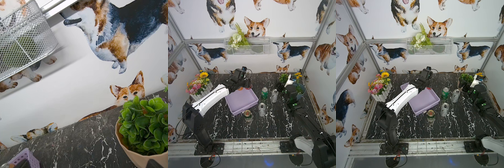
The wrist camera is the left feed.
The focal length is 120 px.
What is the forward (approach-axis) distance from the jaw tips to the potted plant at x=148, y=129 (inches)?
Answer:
4.8
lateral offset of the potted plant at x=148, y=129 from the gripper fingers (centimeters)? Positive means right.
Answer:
12.1
